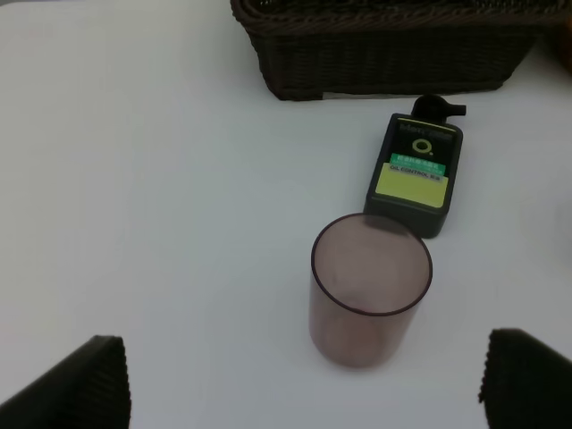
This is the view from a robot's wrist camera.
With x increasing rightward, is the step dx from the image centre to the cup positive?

yes

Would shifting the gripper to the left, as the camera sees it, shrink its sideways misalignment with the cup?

no

